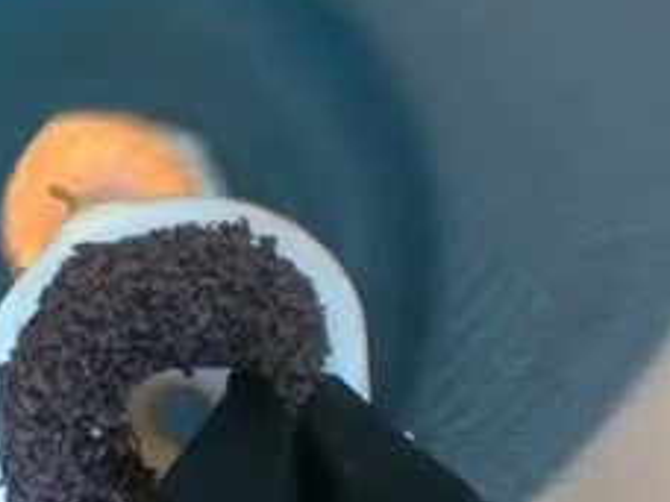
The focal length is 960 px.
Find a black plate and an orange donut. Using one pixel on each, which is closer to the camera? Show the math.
Black plate: pixel (48, 1), depth ≈ 24.6 cm
Orange donut: pixel (101, 157), depth ≈ 21.2 cm
Comparison: 21.2 < 24.6
Closer: orange donut
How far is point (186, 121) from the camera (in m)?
0.232
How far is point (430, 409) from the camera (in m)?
0.210
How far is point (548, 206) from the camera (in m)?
0.218
